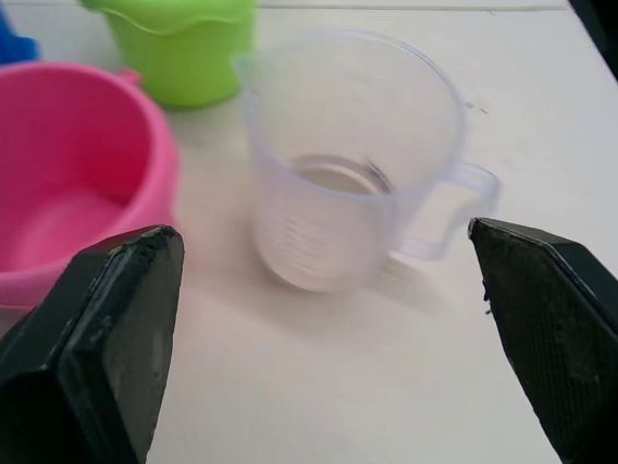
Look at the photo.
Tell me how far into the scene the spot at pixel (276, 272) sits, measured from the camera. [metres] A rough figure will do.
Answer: Its depth is about 0.23 metres.
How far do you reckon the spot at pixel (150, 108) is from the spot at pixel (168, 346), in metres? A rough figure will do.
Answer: Around 0.13 metres.
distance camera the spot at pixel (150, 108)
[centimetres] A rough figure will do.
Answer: Close to 18 centimetres.
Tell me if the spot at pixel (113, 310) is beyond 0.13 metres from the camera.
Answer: no
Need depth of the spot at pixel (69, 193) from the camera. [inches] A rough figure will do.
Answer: 9 inches, roughly.
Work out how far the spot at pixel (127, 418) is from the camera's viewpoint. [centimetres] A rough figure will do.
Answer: Somewhere near 6 centimetres.
